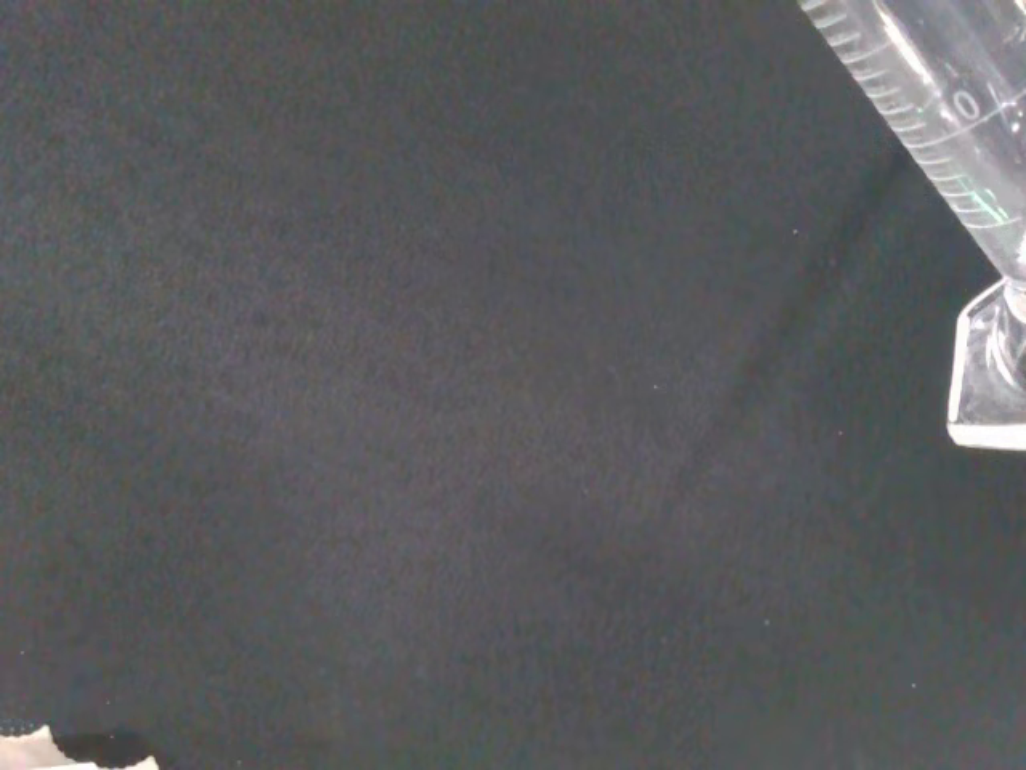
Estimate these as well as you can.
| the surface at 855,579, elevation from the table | 0 centimeters. |
